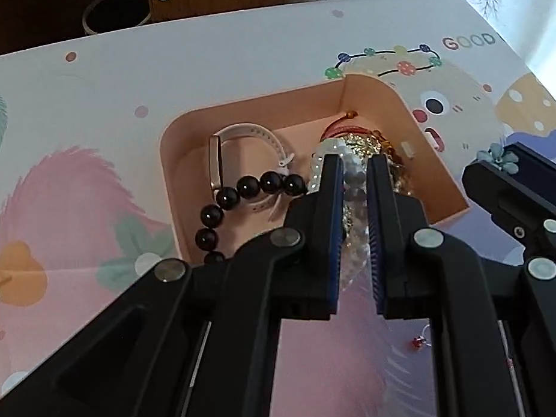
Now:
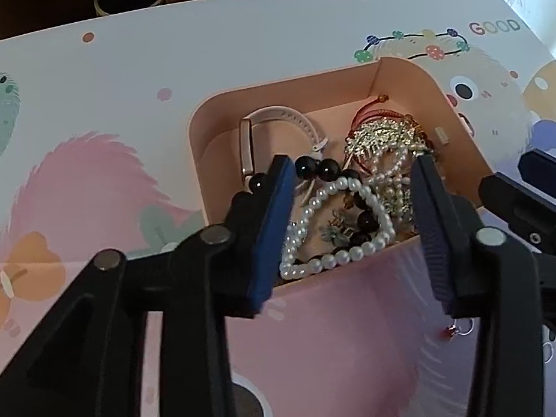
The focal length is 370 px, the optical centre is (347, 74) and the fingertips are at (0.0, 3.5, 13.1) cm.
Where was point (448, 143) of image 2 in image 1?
[414, 157]
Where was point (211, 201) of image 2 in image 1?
[181, 214]
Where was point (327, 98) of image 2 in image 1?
[296, 114]
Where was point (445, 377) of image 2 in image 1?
[412, 387]
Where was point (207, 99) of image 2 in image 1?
[178, 116]
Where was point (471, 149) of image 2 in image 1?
[435, 164]
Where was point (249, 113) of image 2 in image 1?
[219, 130]
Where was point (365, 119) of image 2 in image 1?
[333, 135]
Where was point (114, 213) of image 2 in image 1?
[93, 224]
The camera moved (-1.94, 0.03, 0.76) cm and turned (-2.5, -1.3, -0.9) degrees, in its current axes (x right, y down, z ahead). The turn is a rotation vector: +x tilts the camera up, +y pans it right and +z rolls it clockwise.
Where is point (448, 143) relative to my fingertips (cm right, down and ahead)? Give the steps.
Same point in image 1: (414, 157)
Lens distortion: too large to triangulate
Depth ≈ 26.1 cm
Right of the camera ≈ 7.4 cm
Down from the camera ≈ 5.1 cm
Offset = (right, down, depth) − fingertips = (7.4, 5.1, 26.1) − (0.0, 3.5, 13.1) = (7.4, 1.6, 13.0) cm
Would closing now pinch that exact spot? no
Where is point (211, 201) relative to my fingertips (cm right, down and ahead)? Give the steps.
Same point in image 1: (181, 214)
Lens distortion: too large to triangulate
Depth ≈ 21.0 cm
Right of the camera ≈ -8.5 cm
Down from the camera ≈ 8.0 cm
Offset = (right, down, depth) − fingertips = (-8.5, 8.0, 21.0) − (0.0, 3.5, 13.1) = (-8.5, 4.5, 7.9) cm
Would closing now pinch that exact spot? no
